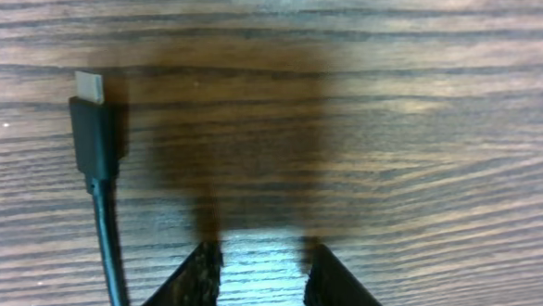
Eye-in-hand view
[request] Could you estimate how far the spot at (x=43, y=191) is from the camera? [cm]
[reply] The depth is 8.8 cm.
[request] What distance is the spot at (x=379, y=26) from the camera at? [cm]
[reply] The spot at (x=379, y=26) sits about 8.0 cm away.
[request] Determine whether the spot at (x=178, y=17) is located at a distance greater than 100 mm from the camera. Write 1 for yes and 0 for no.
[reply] 0
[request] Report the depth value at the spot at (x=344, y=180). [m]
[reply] Maybe 0.094 m.
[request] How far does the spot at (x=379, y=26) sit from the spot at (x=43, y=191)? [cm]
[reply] ~10.8 cm
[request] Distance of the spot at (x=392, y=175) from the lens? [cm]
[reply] Somewhere near 9.5 cm.
